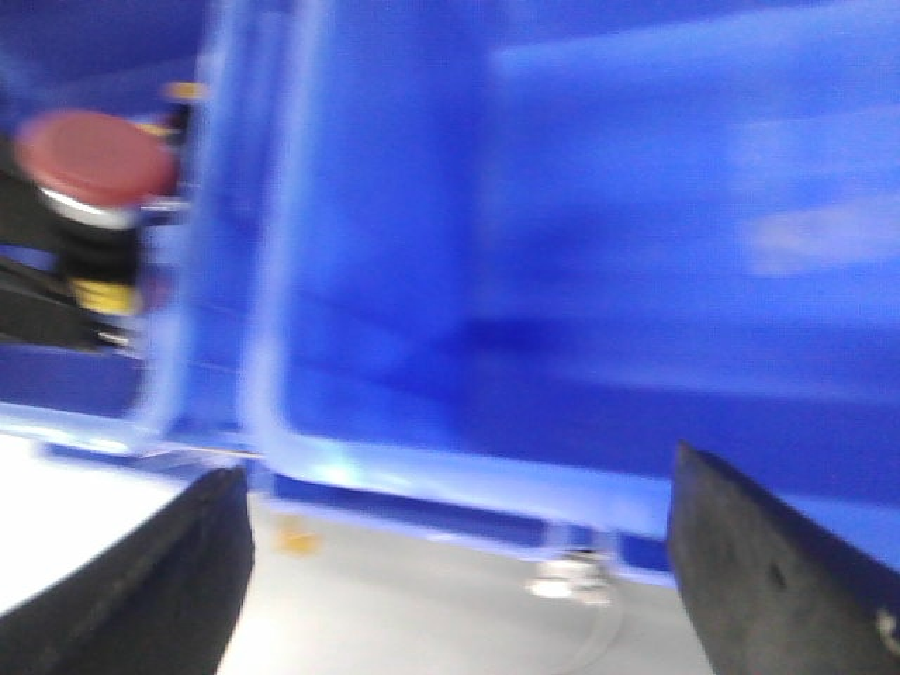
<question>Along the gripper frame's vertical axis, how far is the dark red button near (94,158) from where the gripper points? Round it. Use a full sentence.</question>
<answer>For the arm to point straight at the dark red button near (94,158), its up/down shift in the gripper frame is 5 cm up.</answer>
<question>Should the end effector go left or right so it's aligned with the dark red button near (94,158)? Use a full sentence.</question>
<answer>For alignment with the dark red button near (94,158), the direction of travel is left.</answer>
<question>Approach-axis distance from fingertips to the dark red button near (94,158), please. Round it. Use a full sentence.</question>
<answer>Measured along the approach axis, the fingertips are short of the dark red button near (94,158) by 10 cm.</answer>
